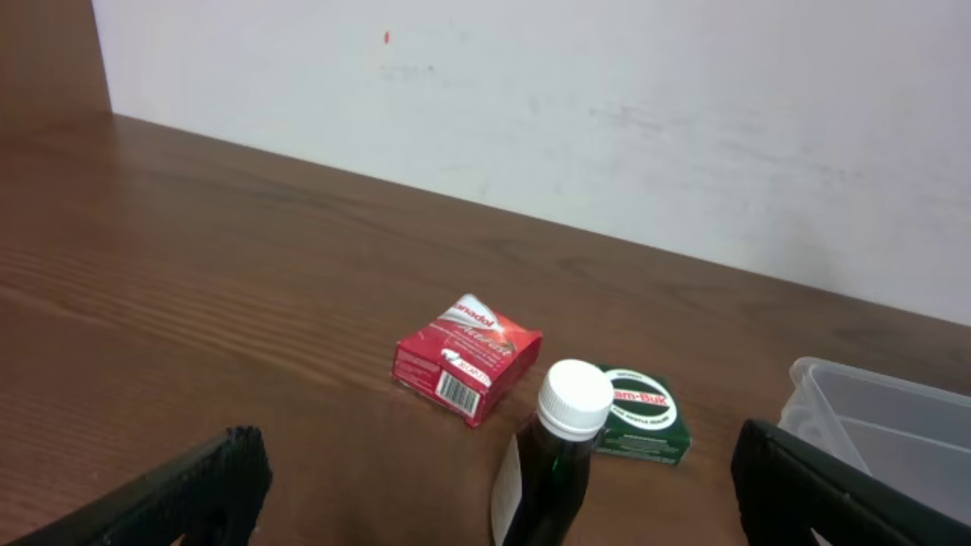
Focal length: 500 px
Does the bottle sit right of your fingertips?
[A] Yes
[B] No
[A] Yes
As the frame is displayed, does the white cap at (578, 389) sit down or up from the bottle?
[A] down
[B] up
[B] up
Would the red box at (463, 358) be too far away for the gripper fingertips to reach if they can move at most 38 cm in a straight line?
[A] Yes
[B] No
[B] No
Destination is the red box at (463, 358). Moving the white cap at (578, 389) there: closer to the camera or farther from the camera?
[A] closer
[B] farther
[B] farther
